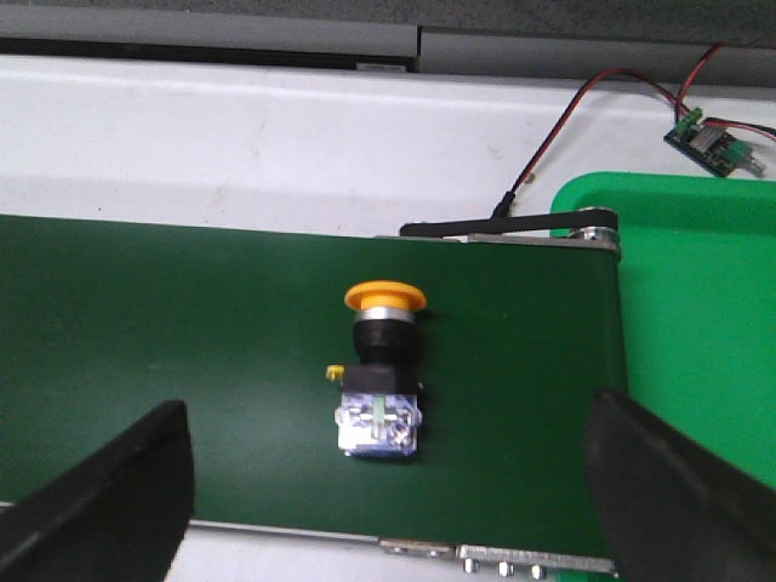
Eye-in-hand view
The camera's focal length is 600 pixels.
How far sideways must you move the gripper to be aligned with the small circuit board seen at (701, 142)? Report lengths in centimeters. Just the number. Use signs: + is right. +21.0
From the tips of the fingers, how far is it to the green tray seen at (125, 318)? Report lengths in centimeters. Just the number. 22.6
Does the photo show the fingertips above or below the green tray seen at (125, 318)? below
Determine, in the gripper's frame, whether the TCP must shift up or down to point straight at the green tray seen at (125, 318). down
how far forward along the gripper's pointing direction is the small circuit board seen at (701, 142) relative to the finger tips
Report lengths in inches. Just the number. 12.5
